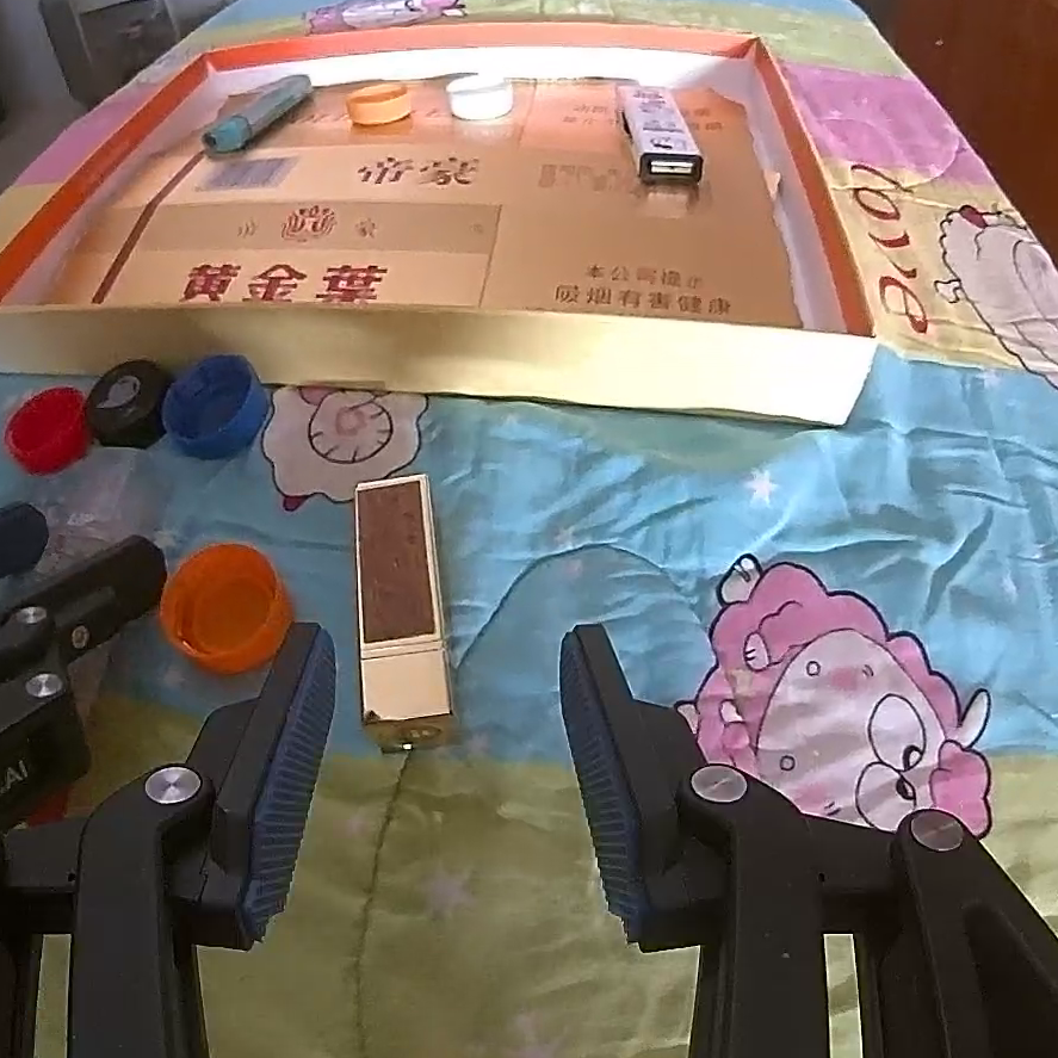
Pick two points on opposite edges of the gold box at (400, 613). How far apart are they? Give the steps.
Actual size: about 1.8 cm
Edge pixels: (357, 617), (444, 610)
Apparent size = sqrt((444 - 357)^2 + (617 - 610)^2) = 87 px
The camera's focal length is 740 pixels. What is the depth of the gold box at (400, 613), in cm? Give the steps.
Distance = focal length * actual size / apparent size = 740 * 1.8 / 87 = 15.3 cm
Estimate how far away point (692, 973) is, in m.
0.11
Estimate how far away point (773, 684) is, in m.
0.14
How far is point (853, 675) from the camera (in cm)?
14.2
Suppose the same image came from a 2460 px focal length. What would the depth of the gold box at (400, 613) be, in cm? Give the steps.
Distance = focal length * actual size / apparent size = 2460 * 1.8 / 87 = 50.9 cm
